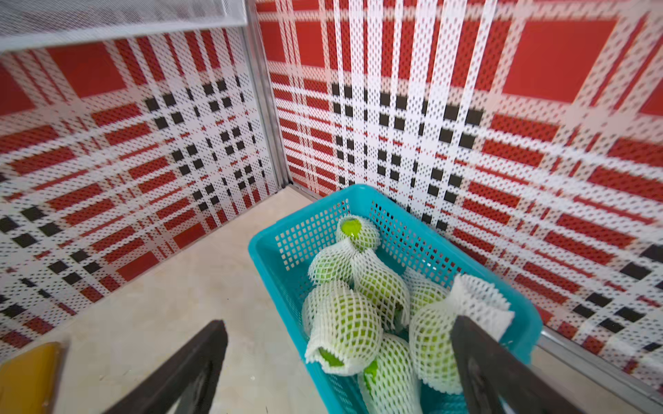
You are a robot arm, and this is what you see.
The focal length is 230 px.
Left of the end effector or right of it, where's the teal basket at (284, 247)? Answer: left
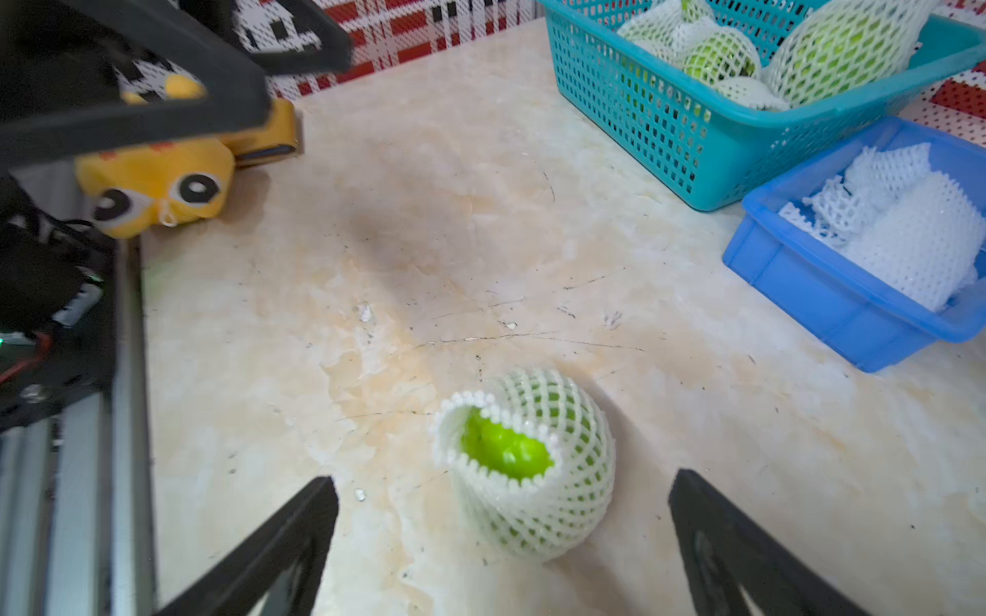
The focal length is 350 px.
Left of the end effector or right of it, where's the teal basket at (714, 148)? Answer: right
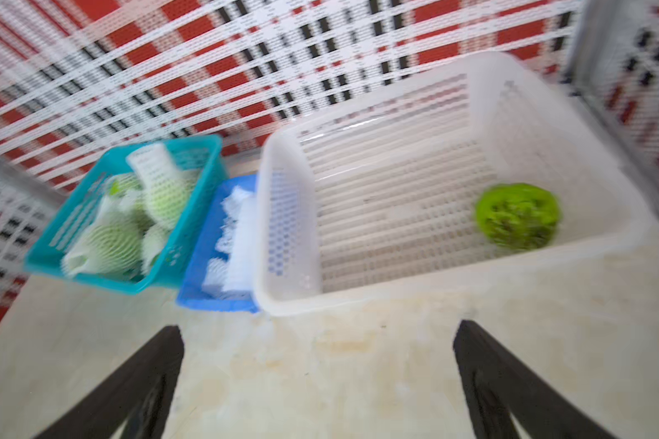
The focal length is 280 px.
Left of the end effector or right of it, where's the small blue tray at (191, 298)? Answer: left
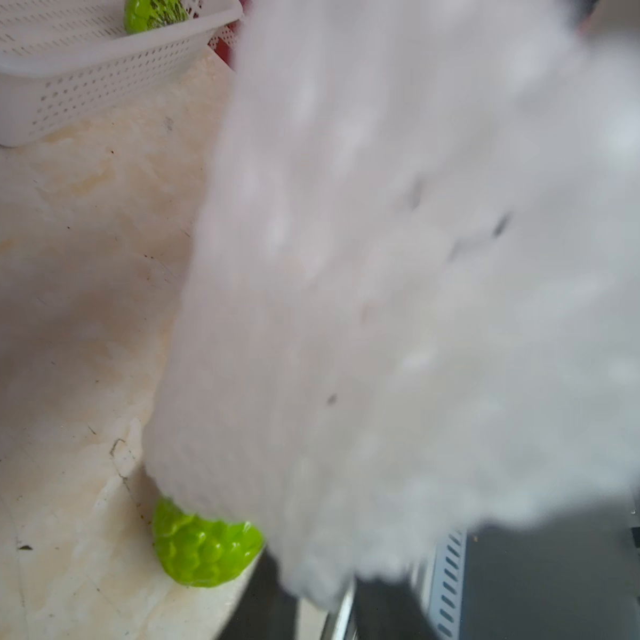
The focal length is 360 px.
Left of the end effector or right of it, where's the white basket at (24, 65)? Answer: left
